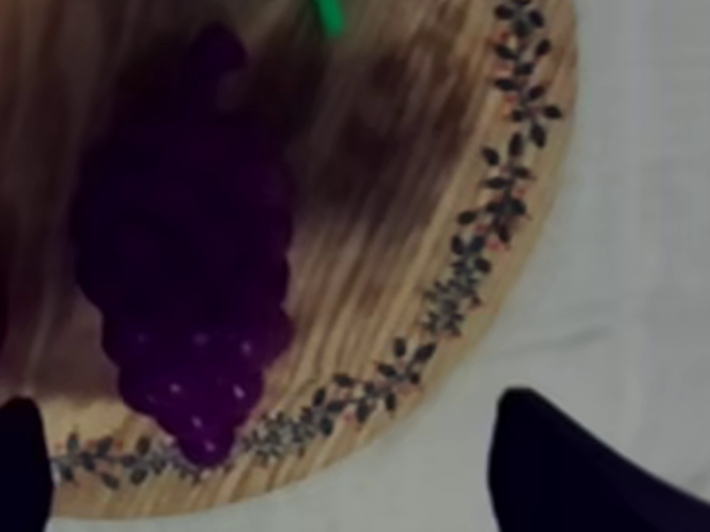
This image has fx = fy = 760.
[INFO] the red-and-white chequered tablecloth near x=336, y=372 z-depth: Red-and-white chequered tablecloth not visible
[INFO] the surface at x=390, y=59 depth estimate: 23.7cm
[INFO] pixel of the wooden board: x=403, y=112
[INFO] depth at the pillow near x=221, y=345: Can't see any pillow
